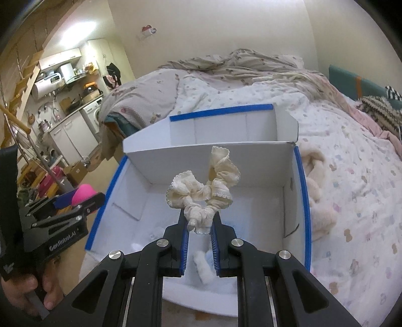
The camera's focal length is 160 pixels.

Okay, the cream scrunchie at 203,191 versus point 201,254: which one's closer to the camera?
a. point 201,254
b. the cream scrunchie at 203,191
b. the cream scrunchie at 203,191

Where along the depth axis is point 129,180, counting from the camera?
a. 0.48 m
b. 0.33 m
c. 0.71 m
b. 0.33 m

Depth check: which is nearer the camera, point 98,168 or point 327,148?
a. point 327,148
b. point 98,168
a. point 327,148

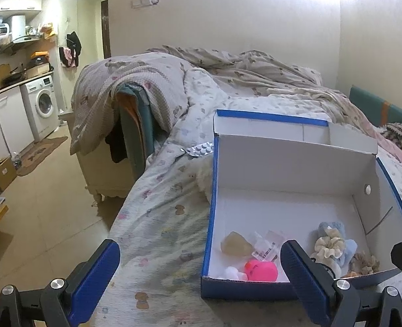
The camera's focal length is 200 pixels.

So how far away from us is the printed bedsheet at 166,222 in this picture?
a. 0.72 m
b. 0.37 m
b. 0.37 m

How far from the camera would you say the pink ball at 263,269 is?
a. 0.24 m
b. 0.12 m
a. 0.24 m

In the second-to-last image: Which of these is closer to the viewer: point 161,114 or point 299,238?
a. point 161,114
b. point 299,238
b. point 299,238

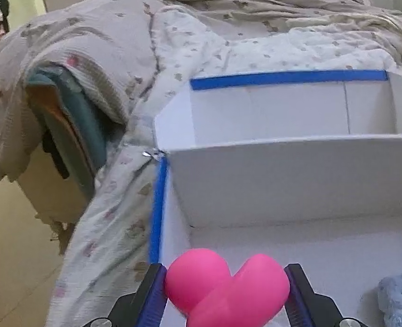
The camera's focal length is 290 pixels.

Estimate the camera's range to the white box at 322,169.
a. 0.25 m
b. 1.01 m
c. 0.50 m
a. 0.25 m

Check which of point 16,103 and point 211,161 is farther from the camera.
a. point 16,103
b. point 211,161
a. point 16,103

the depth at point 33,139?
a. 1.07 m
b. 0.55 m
b. 0.55 m

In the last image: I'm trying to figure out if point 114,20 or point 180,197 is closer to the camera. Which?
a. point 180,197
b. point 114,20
a. point 180,197

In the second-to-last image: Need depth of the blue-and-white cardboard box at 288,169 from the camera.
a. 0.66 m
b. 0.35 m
b. 0.35 m

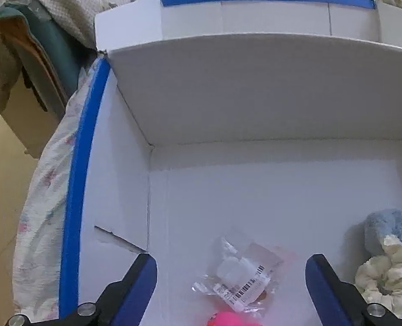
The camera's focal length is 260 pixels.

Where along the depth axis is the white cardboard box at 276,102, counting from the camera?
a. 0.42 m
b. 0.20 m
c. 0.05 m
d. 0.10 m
b. 0.20 m

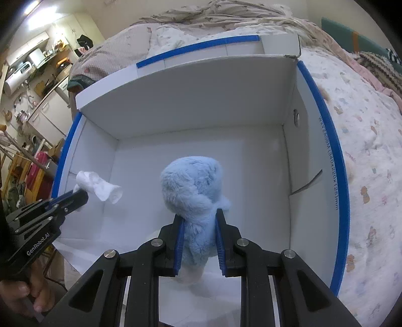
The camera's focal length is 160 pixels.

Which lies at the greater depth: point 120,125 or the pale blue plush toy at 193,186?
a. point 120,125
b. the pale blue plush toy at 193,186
a. point 120,125

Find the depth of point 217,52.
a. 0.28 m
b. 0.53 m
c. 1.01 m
a. 0.28 m

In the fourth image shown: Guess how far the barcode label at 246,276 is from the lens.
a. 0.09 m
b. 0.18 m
b. 0.18 m

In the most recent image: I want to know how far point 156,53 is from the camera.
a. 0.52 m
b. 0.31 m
a. 0.52 m

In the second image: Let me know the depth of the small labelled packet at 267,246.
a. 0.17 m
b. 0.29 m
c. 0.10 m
b. 0.29 m

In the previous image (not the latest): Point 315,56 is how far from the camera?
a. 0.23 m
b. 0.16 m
b. 0.16 m

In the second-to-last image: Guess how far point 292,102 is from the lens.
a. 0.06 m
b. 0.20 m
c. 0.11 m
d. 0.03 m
b. 0.20 m

